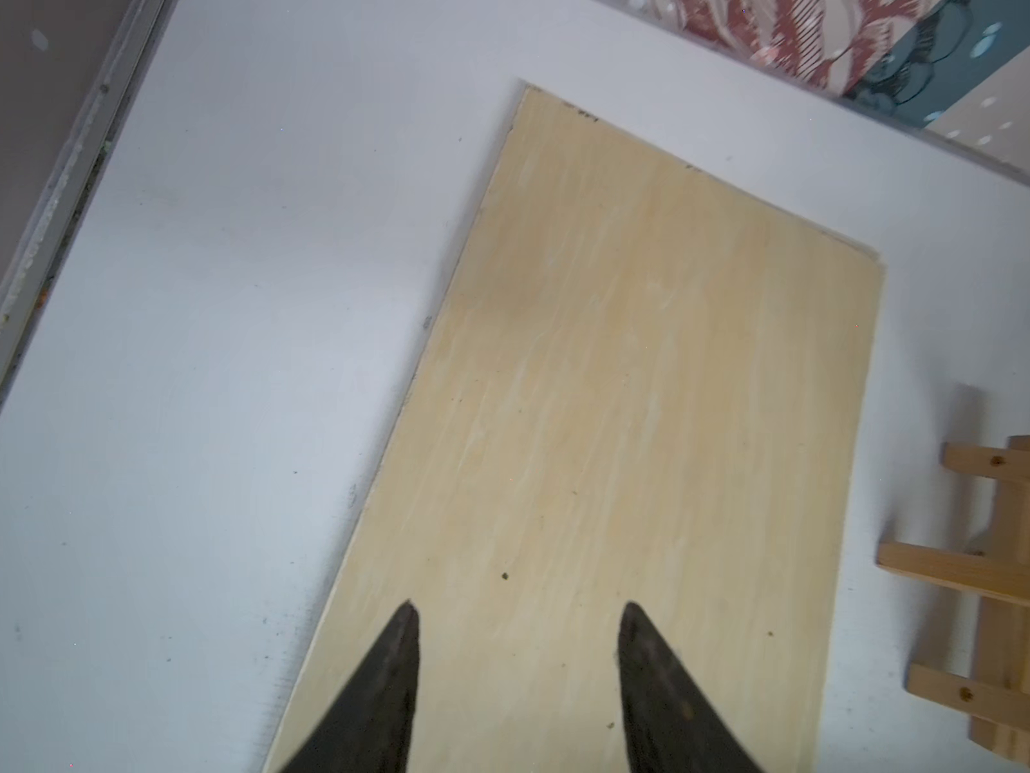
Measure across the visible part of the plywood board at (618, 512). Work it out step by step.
Physical size ≈ 30.5 cm
Edges: (395, 427), (833, 595)
Apparent size = sqrt((833 - 395)^2 + (595 - 427)^2) = 469 px
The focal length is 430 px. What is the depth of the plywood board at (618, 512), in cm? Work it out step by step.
Distance from the camera = focal length * physical size / apparent size = 430 * 30.5 / 469 = 28.0 cm
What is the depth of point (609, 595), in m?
0.26
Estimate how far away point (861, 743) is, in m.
0.29
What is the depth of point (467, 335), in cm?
27.2
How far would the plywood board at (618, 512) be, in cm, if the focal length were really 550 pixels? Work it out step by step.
Distance from the camera = focal length * physical size / apparent size = 550 * 30.5 / 469 = 35.8 cm
